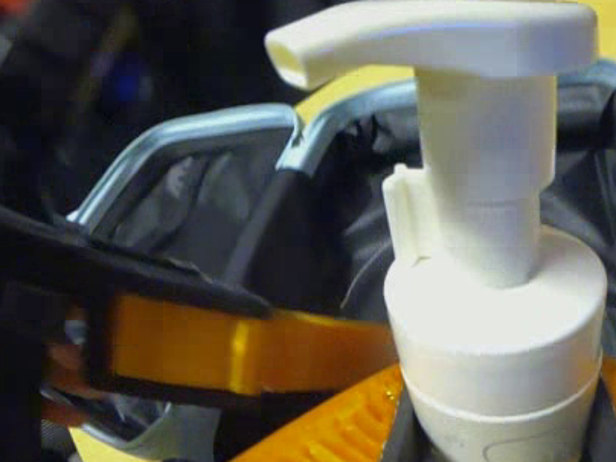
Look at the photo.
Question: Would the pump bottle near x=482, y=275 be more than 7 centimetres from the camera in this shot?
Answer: Yes.

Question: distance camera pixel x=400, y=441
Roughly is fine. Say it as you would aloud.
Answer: Ten centimetres.

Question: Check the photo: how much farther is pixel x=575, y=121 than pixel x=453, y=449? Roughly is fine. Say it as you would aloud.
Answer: Seventeen centimetres.

